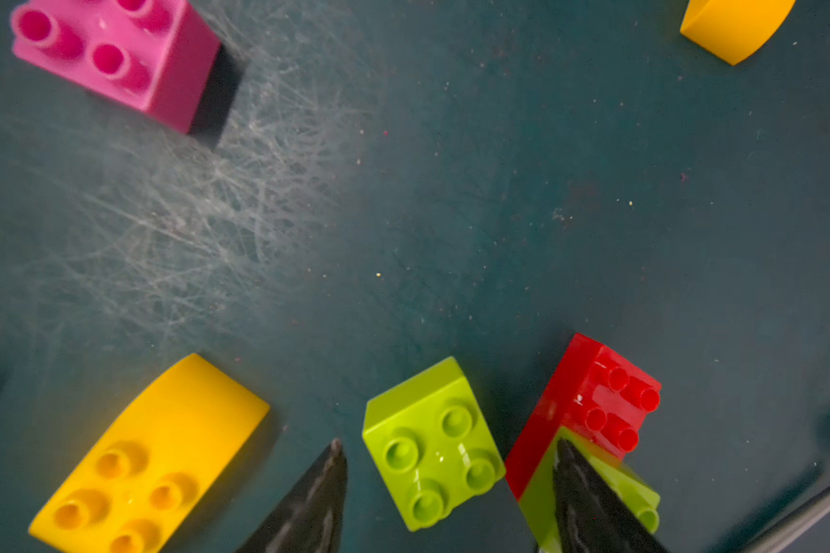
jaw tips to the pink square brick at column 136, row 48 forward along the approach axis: 4.2 cm
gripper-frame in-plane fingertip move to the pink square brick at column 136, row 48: 8.5 cm to the left, 10.1 cm up
